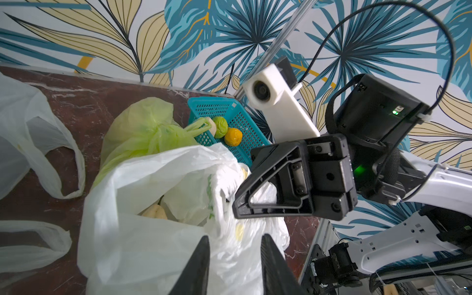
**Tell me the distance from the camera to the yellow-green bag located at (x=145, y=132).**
Approx. 11.2 inches.

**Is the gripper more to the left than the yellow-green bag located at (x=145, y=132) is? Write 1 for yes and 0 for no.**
0

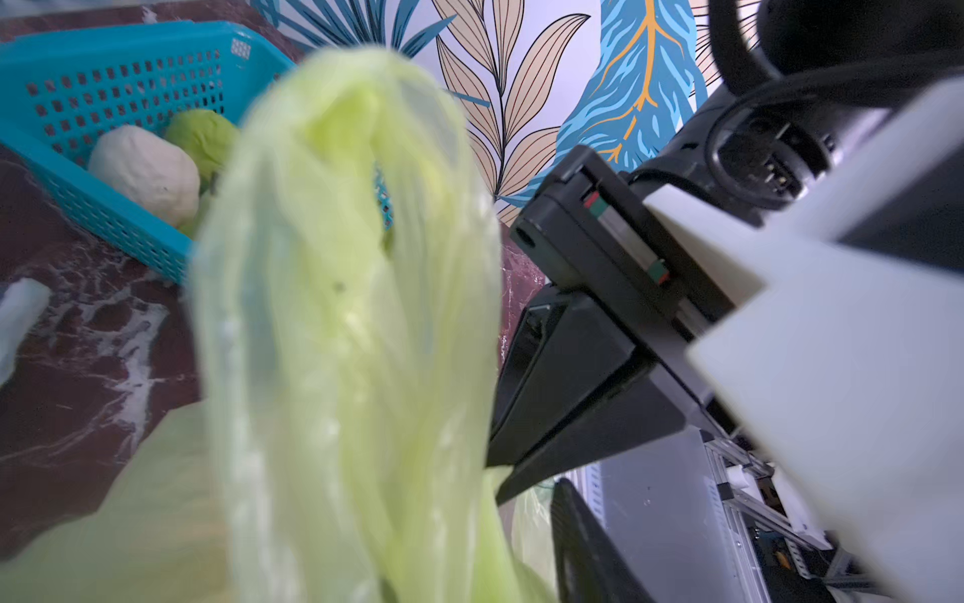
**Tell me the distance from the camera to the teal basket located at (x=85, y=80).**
Approx. 10.0 inches.

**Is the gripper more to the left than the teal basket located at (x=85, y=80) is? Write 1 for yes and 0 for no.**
0

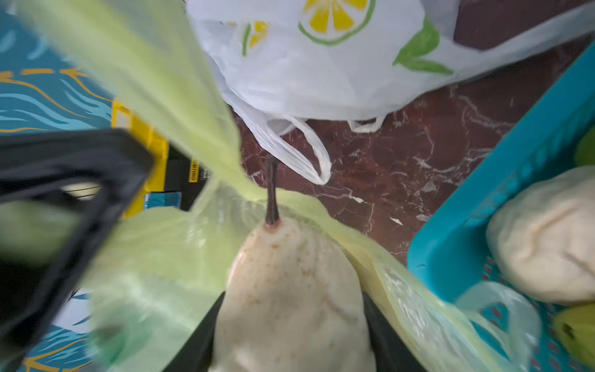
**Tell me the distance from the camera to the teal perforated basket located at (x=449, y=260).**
Approx. 6.0 inches.

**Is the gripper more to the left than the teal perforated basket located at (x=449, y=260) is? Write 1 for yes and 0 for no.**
1

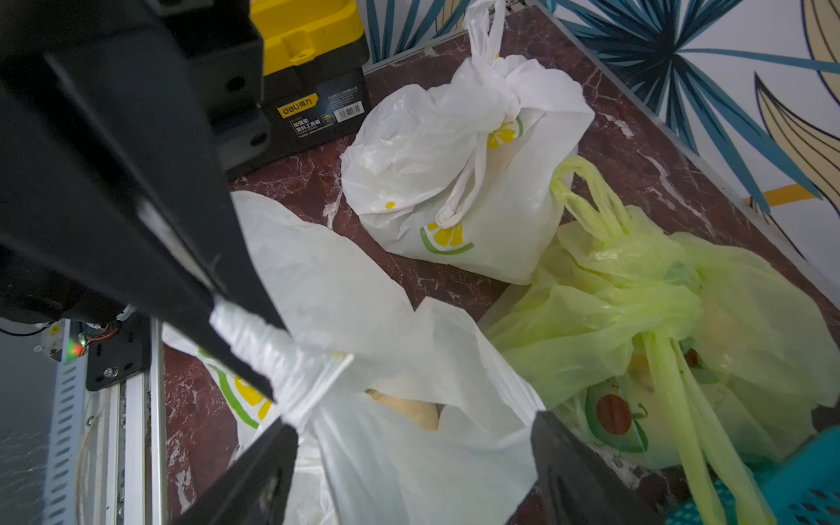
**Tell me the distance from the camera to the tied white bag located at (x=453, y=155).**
Approx. 11.8 inches.

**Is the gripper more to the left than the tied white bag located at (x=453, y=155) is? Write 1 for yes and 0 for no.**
1

